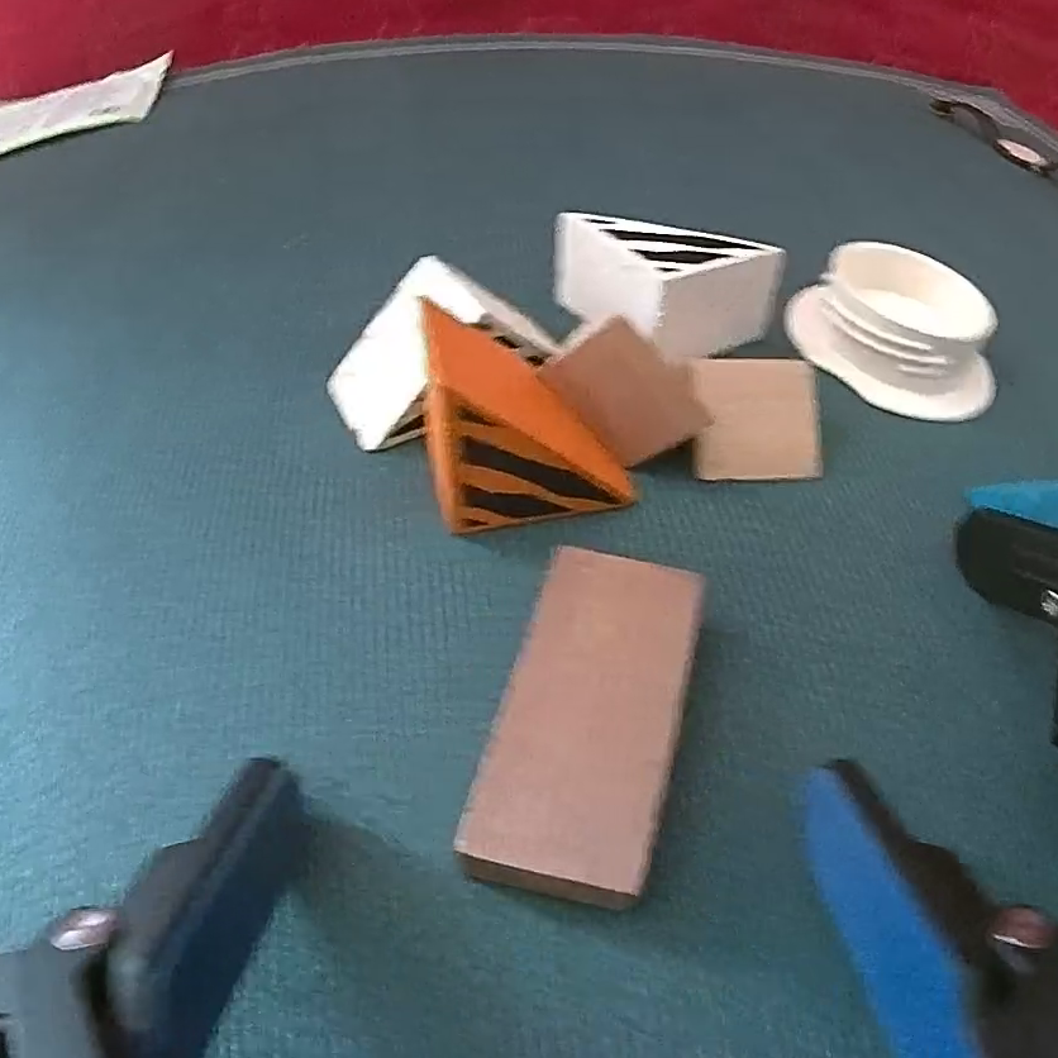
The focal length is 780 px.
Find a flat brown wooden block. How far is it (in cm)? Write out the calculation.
Pixel: (584, 724)
Opposite edges: (500, 707), (677, 746)
Span in the image = √((677 - 500)² + (746 - 707)²) = 181 px
Physical span ≈ 2.8 cm
Distance = focal length · physical span / span in the image = 780 · 2.8 / 181 = 12.1 cm
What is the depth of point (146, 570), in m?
0.15
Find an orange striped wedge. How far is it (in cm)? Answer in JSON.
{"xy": [505, 435], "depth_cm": 14.0}
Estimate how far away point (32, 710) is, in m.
0.13
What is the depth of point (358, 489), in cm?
16.6
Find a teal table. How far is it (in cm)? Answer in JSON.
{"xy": [48, 491], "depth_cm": 16.1}
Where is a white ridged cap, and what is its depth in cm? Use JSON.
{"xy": [896, 319], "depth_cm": 18.2}
